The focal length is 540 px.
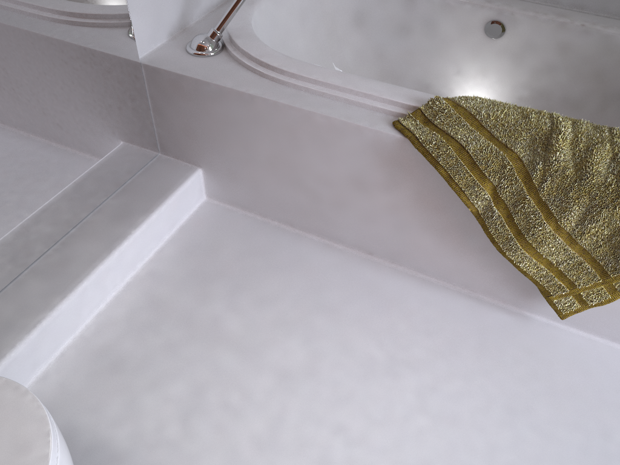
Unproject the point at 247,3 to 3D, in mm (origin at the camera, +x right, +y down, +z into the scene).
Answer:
(-207, -764, 1789)

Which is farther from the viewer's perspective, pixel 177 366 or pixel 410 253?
pixel 410 253

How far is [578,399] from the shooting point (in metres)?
1.33

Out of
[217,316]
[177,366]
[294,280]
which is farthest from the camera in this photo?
[294,280]

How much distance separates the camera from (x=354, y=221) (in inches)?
62.3

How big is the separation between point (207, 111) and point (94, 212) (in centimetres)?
44

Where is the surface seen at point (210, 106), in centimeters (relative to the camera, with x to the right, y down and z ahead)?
(-29, -36, 154)

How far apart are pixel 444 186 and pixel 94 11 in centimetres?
98

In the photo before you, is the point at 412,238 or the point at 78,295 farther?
the point at 412,238

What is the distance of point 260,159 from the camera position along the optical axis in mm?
1591

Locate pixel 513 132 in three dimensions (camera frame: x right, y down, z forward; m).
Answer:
(0.48, -0.24, 1.27)

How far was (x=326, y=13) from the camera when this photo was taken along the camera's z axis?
2.03 metres

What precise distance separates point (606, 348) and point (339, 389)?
74 centimetres

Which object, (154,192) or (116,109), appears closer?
(116,109)

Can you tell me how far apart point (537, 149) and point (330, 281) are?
2.18 ft

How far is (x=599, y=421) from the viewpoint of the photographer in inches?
50.8

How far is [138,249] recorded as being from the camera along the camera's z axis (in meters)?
1.56

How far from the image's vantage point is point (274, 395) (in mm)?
1313

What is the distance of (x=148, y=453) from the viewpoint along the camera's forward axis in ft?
3.95

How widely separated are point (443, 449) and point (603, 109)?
134cm

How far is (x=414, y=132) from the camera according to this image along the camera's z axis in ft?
4.32

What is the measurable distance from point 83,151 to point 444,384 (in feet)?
3.71

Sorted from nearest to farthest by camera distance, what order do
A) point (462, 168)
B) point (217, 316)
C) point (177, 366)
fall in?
point (462, 168)
point (177, 366)
point (217, 316)
